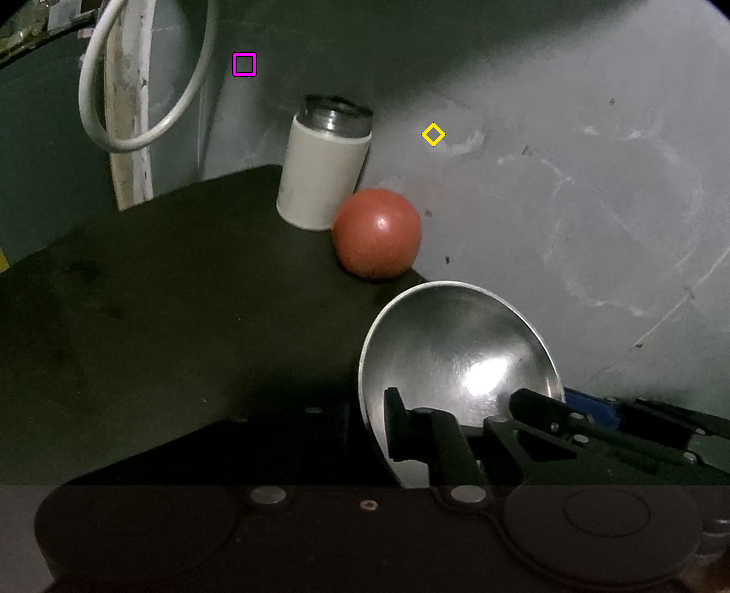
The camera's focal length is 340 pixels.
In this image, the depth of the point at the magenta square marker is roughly 12.7 inches.
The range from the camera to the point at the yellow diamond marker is 9.2 inches.
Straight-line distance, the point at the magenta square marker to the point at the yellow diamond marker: 11.2 inches.
